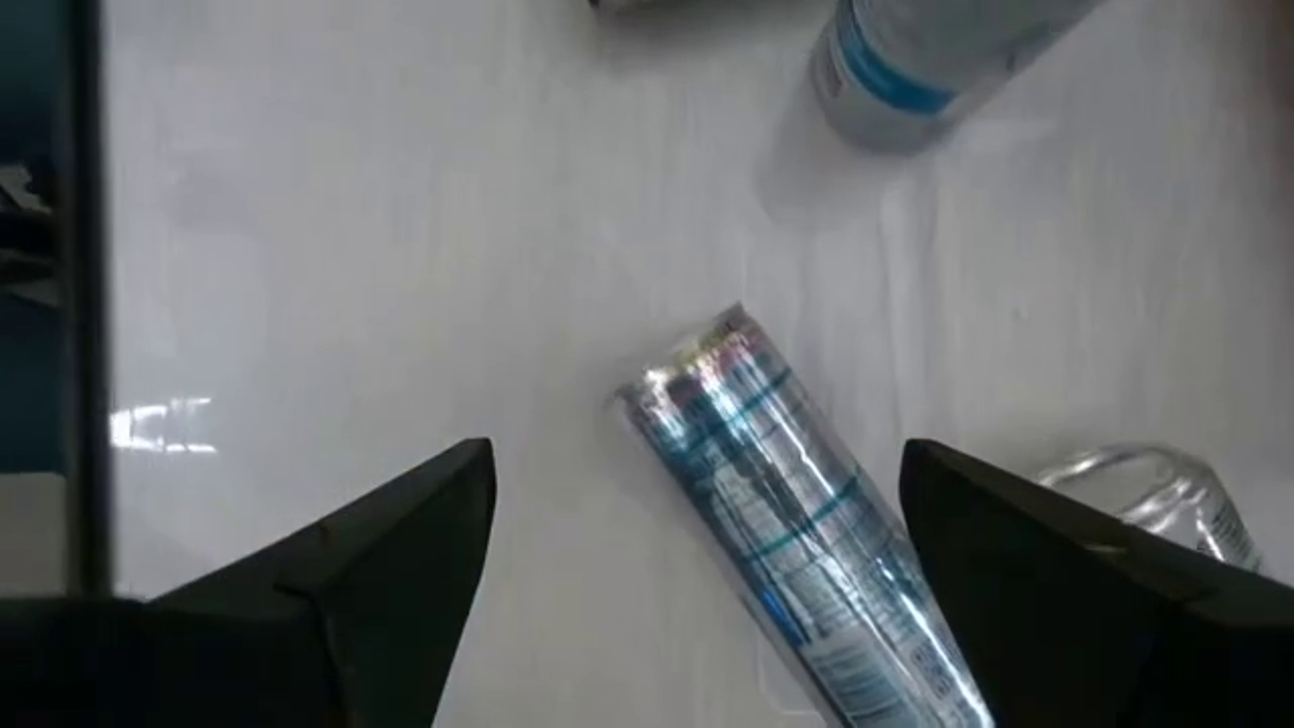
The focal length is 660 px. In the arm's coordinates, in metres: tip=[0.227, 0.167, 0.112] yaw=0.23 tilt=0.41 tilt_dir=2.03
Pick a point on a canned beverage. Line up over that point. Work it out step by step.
Canned beverage: at (793, 508)
Where the gripper would land: (707, 441)
Offset right in the image ~ 0.023 m
Offset up in the image ~ -0.018 m
Image right, in the arm's axes = (cos(yaw), sin(yaw)) = (cos(0.23), sin(0.23)) = (0.974, 0.228)
Image up, in the arm's axes = (-sin(yaw), cos(yaw)) = (-0.228, 0.974)
Move = offset right * image right + offset up * image up = 0.023 * (0.974, 0.228) + (-0.018) * (-0.228, 0.974) = (0.027, -0.012) m
New position = tip + move = (0.227, 0.167) + (0.027, -0.012) = (0.254, 0.155) m
Length of the move = sqrt(0.027**2 + (-0.012)**2) = 0.030 m
Lined up before the move (within 0.02 m)? 0.030 >= 0.02, so no
